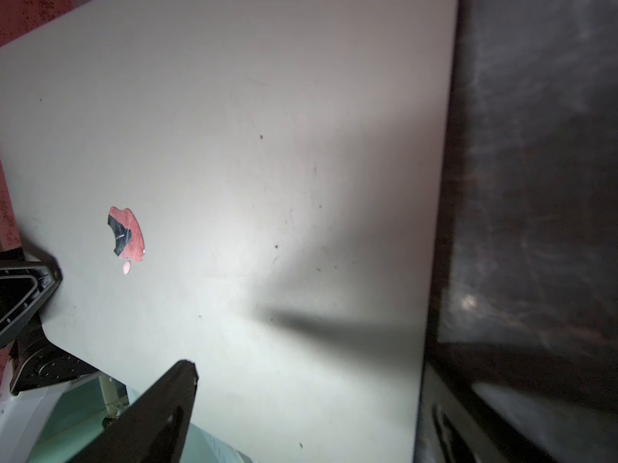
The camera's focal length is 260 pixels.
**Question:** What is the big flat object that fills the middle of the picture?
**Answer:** It looks like a closed silver Apple laptop.

**Question:** Judge whether the table at x=559, y=201 lies more than 0.029 m away from the camera. Answer yes or no.
**Answer:** Yes

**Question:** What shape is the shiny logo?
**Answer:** It is shaped like an apple with a bite taken out of it.

**Question:** Which is the more distant of the spot at pixel x=345, y=146 and the lid at x=237, y=180?
**Answer:** The lid at x=237, y=180

**Question:** Tell me how far into the scene the spot at pixel x=321, y=361 sits, measured from the camera. Use metres.
**Answer:** 0.108 m

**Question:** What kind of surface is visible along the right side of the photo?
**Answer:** A dark, slightly shiny, worn-looking surface

**Question:** How far would I have to move to get from the table at x=559, y=201 to the lid at x=237, y=180 in a straight line (metres)?
**Answer:** 0.095 m

